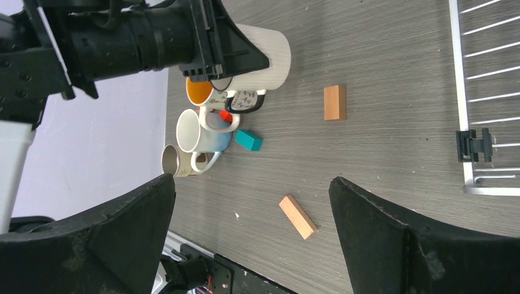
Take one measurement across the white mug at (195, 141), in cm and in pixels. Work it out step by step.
Physical size: about 10.6 cm
Edge pixels: (176, 129), (219, 155)
Size in the image = sqrt((219 - 176)^2 + (155 - 129)^2) = 50 px
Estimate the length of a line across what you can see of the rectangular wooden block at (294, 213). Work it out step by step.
Physical size: about 7.3 cm
Edge pixels: (283, 199), (311, 234)
Size in the image = sqrt((311 - 283)^2 + (234 - 199)^2) = 45 px
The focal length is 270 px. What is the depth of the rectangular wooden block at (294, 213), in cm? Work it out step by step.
Depth = focal length * physical size / size in the image = 270 * 7.3 / 45 = 43.8 cm
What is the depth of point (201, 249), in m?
0.64
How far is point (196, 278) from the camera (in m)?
0.58
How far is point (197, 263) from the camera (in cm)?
60.2
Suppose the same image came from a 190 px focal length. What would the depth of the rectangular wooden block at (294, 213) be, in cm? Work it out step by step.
Depth = focal length * physical size / size in the image = 190 * 7.3 / 45 = 30.8 cm
